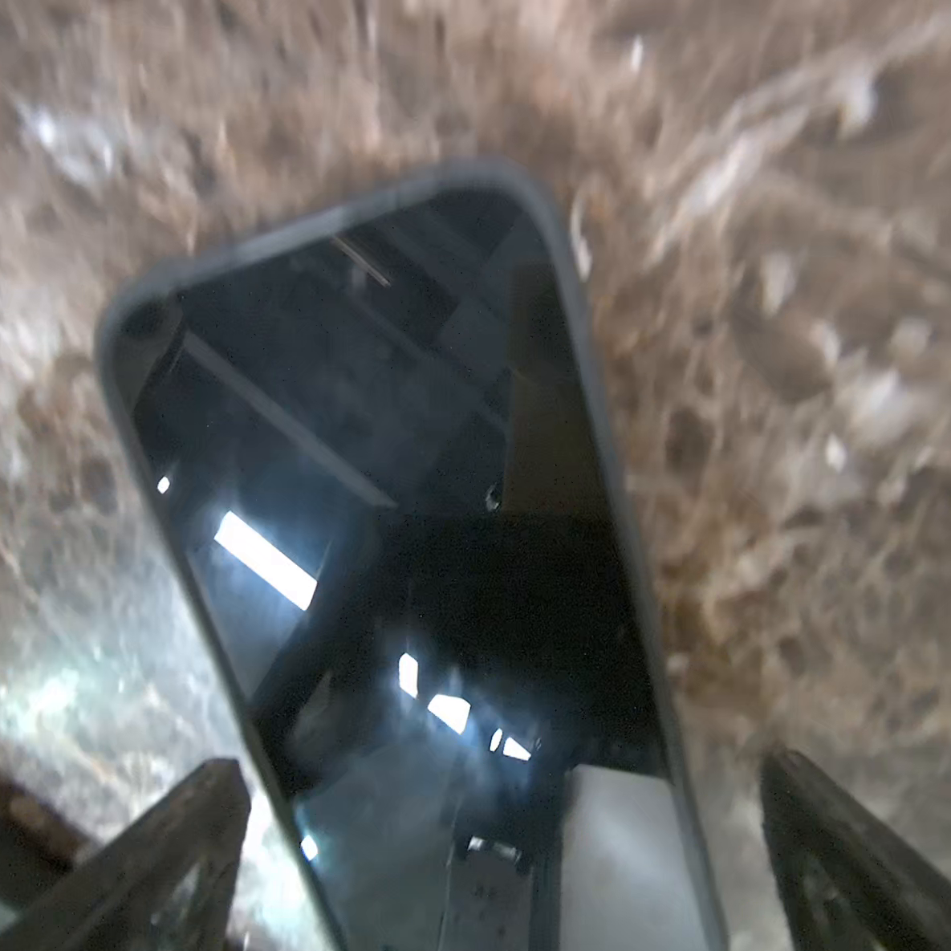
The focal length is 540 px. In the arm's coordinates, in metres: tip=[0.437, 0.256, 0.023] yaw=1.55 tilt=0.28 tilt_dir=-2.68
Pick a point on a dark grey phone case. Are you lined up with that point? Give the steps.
Dark grey phone case: pixel (572, 274)
Going straight down, the gripper lands at: (501, 753)
Error right in the picture ≈ 0.011 m
Error up in the picture ≈ 0.080 m
Picture right, in the arm's axes = (cos(yaw), sin(yaw)) = (cos(1.55), sin(1.55)) = (0.021, 1.000)
Picture up, in the arm's axes = (-sin(yaw), cos(yaw)) = (-1.000, 0.021)
Move = error right * picture right + error up * picture up = 0.011 * (0.021, 1.000) + 0.080 * (-1.000, 0.021) = (-0.080, 0.013) m
New position = tip + move = (0.437, 0.256) + (-0.080, 0.013) = (0.357, 0.269) m
Length of the move = sqrt((-0.080)^2 + 0.013^2) = 0.081 m
Lined up (within 0.02 m)? 0.081 >= 0.02, so no
